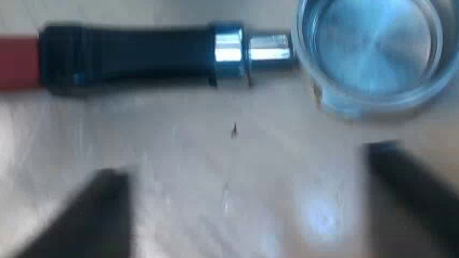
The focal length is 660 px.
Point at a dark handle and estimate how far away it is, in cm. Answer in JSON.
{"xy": [82, 59], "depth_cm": 25.7}
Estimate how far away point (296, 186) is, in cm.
25.9
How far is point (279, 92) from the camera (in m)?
0.267
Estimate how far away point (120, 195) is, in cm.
11.4
